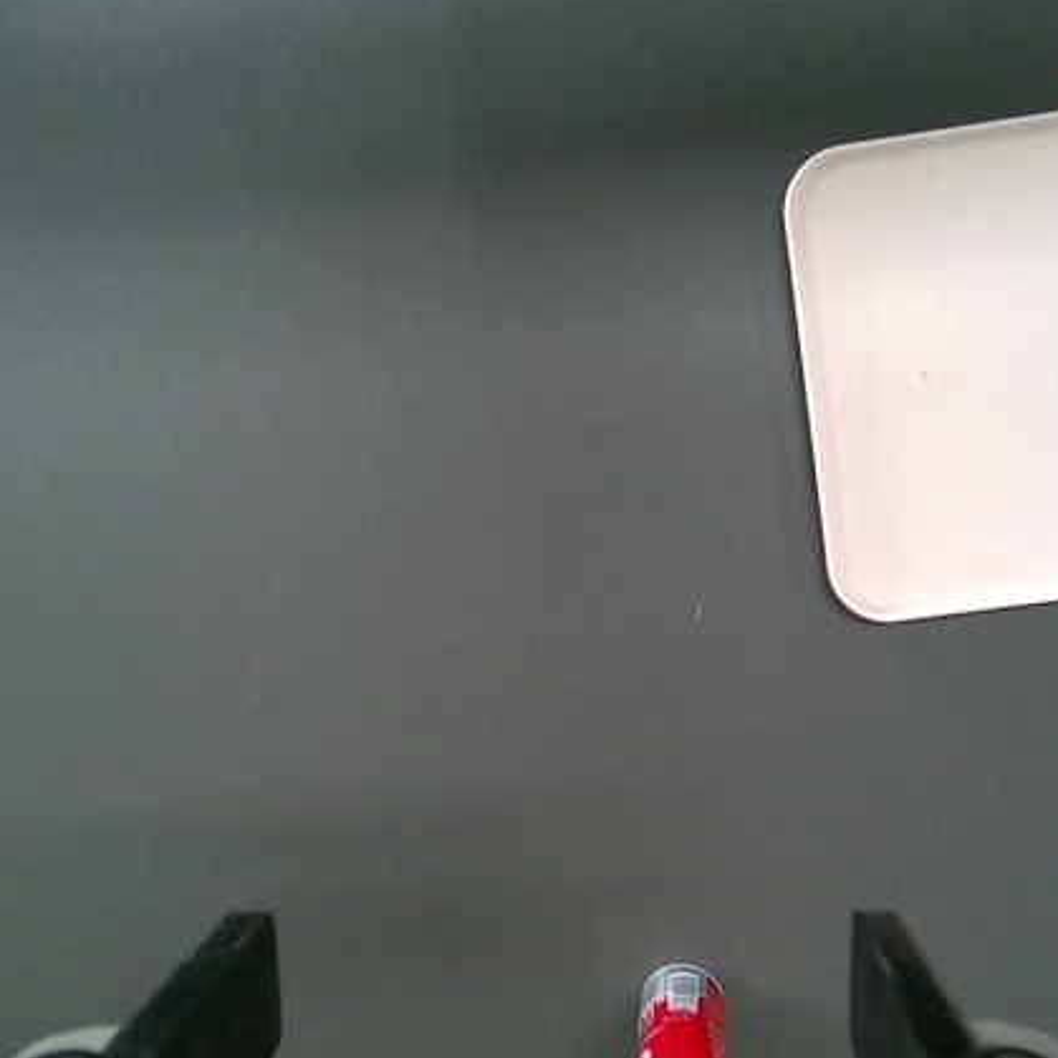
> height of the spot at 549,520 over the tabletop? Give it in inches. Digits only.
0.0
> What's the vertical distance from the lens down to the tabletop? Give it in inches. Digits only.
22.3
